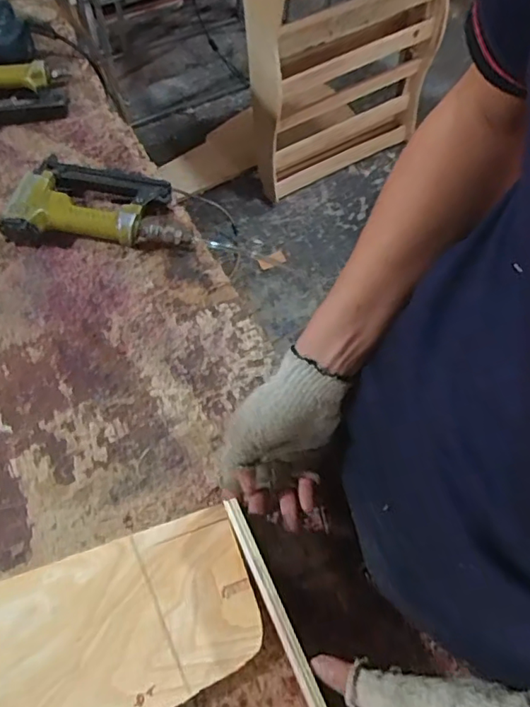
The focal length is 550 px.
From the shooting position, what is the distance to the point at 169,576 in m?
0.512

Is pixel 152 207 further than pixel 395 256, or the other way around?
pixel 152 207

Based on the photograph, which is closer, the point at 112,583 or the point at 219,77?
the point at 112,583

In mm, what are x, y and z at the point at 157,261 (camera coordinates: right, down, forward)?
(-135, -115, 667)

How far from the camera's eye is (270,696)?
19.58 inches

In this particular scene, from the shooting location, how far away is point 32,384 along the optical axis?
59.7 cm

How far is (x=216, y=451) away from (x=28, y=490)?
0.193 meters

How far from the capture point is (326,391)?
458 millimetres

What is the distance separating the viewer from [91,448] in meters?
0.570

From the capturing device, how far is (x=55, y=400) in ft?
1.936

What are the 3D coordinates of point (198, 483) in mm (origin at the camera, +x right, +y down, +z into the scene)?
(-68, 130, 564)

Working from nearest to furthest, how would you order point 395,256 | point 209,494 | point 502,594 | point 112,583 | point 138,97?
point 502,594 → point 395,256 → point 112,583 → point 209,494 → point 138,97

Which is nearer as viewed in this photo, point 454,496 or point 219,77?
point 454,496

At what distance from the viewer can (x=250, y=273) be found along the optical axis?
149.6 centimetres

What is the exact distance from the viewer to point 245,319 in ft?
2.099

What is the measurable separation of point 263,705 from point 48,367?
38.7 centimetres

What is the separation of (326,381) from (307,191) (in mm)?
1240

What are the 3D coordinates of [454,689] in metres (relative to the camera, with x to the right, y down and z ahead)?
(0.122, 0.218, 0.392)

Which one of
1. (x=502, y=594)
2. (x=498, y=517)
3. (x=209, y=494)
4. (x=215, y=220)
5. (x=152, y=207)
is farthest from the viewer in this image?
(x=215, y=220)

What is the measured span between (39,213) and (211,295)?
0.780 ft

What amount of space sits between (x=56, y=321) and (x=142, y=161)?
26.2cm

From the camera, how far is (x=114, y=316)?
0.633 meters

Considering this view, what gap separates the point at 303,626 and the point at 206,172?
134.9cm
